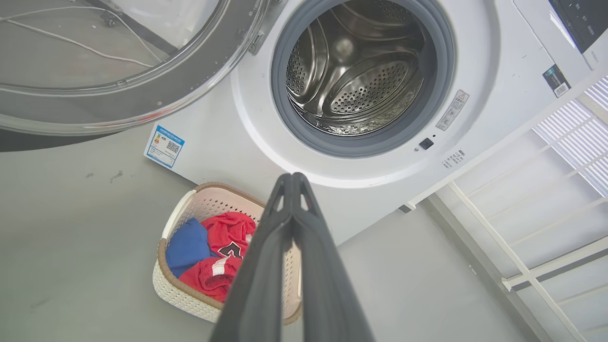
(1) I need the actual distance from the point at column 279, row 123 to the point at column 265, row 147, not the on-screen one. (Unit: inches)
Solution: That's roughly 2.7 inches.
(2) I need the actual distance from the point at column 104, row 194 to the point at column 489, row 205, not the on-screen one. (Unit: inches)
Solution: That's roughly 80.8 inches.
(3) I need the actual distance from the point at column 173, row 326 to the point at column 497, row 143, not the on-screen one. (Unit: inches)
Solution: That's roughly 29.4 inches.
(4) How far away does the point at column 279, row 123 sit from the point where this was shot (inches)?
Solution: It's roughly 20.6 inches from the lens.
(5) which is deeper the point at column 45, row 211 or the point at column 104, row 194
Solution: I'd go with the point at column 104, row 194.
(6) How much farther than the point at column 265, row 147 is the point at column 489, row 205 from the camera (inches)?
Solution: It's 40.4 inches deeper.
